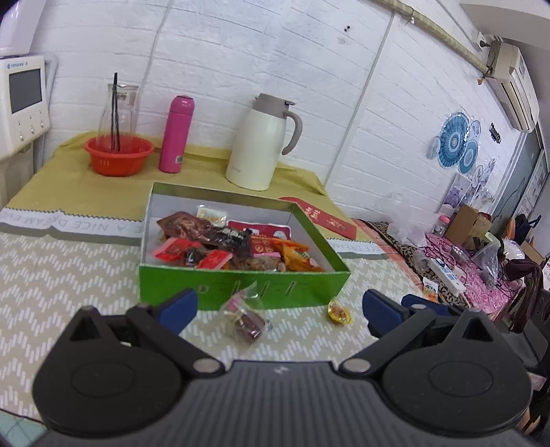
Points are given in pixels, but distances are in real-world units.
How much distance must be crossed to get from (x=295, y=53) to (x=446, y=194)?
1.16 meters

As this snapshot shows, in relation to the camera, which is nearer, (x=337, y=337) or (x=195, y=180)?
(x=337, y=337)

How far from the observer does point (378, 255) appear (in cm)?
59.3

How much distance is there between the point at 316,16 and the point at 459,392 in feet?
2.79

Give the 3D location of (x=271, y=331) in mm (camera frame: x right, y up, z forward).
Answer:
(-15, -128, 301)

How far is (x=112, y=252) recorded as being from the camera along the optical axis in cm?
30.3

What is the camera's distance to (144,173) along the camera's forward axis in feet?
1.80

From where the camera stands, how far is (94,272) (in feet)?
0.86

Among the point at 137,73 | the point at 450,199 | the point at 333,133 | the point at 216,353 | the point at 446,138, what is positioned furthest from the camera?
the point at 450,199

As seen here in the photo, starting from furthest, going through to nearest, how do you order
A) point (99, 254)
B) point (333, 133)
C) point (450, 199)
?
point (450, 199), point (333, 133), point (99, 254)

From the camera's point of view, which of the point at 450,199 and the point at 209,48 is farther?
the point at 450,199

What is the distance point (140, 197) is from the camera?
1.480 feet

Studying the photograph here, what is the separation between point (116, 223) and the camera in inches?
14.06

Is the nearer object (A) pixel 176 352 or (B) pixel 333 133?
(A) pixel 176 352

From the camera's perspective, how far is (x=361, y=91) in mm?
759

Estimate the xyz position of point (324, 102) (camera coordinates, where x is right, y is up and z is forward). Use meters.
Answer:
(0.132, 0.404, 0.742)

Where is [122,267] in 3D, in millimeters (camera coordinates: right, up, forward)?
(-215, -52, 291)

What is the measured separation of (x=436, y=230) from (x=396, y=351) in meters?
1.60

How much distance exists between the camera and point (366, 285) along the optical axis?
467 mm

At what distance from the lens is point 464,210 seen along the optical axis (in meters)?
1.29

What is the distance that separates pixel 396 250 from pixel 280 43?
78.6cm

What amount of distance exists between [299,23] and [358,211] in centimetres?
77.0

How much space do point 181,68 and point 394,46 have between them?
0.72 metres
